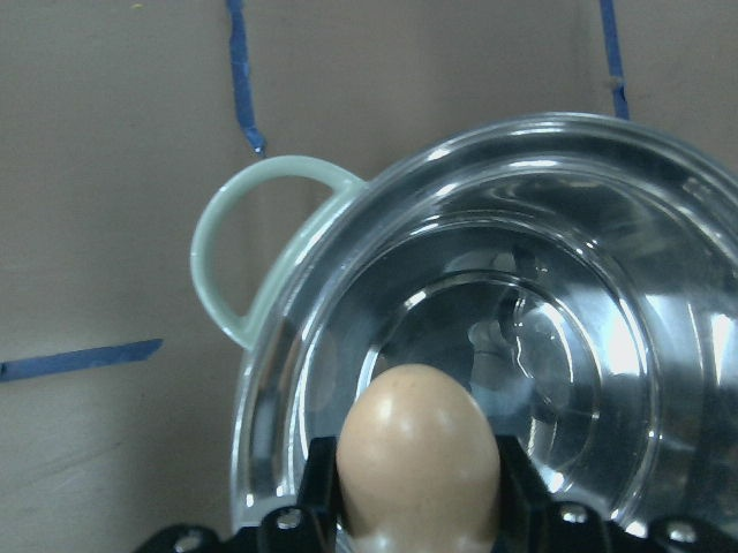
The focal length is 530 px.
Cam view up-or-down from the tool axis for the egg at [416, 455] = up
